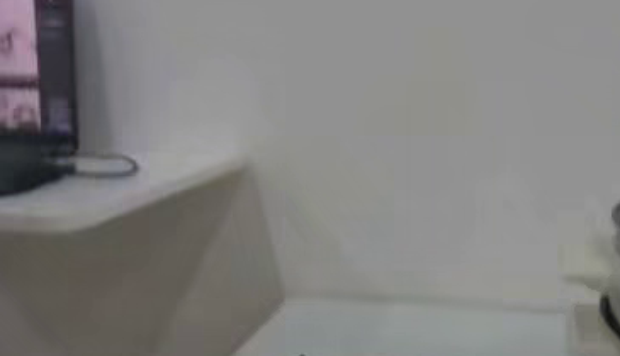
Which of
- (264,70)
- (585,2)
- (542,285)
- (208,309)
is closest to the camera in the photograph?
(585,2)

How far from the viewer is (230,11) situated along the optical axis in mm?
825

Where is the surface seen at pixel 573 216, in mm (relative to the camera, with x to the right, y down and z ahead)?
(347, 48, 697)

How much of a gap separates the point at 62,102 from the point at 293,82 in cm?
34.0

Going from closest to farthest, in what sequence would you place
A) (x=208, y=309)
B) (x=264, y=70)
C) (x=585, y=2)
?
1. (x=585, y=2)
2. (x=264, y=70)
3. (x=208, y=309)

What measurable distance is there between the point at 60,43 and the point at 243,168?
311mm

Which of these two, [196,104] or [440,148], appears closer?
[440,148]

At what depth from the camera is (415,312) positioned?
742 mm

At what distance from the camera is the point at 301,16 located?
2.593 feet

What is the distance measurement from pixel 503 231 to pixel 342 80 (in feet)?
0.98

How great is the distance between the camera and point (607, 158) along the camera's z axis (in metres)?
0.67

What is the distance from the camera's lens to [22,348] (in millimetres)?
1022

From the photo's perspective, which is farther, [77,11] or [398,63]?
[77,11]

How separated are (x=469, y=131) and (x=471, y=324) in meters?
0.26

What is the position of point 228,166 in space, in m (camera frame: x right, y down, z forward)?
(-0.108, -0.013, 0.799)

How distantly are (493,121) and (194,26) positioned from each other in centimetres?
43.9

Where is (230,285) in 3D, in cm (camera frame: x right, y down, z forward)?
(-12.0, 16.6, 87.6)

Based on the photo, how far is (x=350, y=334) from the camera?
69.8 cm

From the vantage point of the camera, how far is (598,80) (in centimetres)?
66.8

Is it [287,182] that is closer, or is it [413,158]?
[413,158]

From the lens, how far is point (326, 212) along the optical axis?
31.97 inches

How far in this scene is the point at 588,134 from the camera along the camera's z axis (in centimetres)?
67.9

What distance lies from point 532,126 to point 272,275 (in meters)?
0.43
